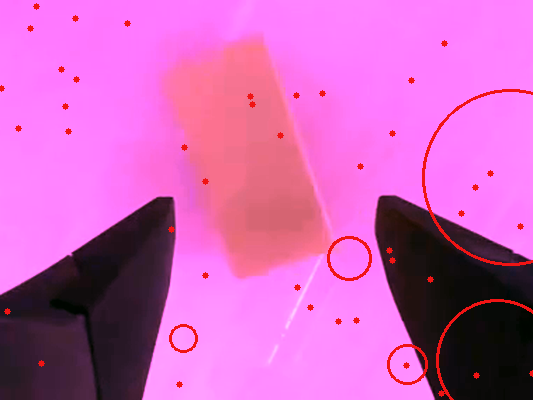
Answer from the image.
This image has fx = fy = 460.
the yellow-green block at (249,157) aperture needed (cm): 2.9
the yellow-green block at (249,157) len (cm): 5.9
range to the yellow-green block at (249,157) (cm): 12.1
